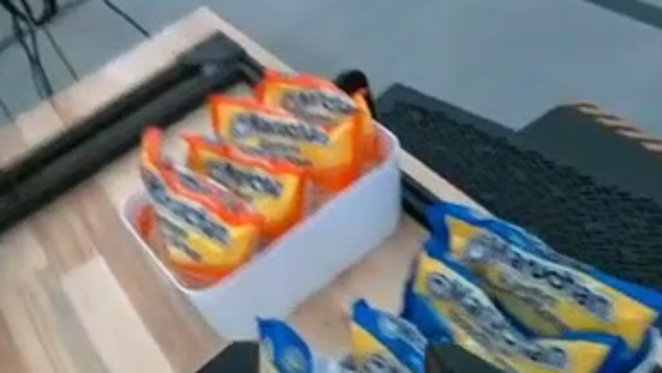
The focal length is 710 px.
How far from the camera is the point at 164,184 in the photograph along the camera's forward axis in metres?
0.511

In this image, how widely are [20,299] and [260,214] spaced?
0.902 ft

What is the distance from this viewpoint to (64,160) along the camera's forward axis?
0.727 m

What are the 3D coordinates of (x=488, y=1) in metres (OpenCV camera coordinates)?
(0.499, -0.586, 2.350)

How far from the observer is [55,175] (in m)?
0.713

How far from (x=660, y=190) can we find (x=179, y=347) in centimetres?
65.7

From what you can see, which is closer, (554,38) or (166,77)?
(166,77)

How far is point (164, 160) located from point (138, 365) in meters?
0.165

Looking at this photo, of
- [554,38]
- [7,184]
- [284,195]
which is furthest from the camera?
[554,38]

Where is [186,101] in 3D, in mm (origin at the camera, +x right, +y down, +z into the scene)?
(-154, -89, 745)

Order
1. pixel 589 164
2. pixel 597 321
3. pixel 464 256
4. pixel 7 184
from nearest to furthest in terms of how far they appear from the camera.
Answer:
1. pixel 597 321
2. pixel 464 256
3. pixel 7 184
4. pixel 589 164

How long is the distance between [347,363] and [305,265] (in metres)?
0.126

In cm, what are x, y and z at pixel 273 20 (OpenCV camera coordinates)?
(-21.1, -58.5, 256.5)

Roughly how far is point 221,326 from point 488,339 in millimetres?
218

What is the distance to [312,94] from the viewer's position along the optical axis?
581 mm

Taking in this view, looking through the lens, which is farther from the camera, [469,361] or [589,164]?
[589,164]

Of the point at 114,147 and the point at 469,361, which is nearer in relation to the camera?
the point at 469,361

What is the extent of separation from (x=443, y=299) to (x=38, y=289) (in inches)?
15.61

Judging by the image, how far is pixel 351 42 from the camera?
92.98 inches

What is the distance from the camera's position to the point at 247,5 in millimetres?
2685

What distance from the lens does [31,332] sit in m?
0.592

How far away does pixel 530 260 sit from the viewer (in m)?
0.412

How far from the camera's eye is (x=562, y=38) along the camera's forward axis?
213.7cm
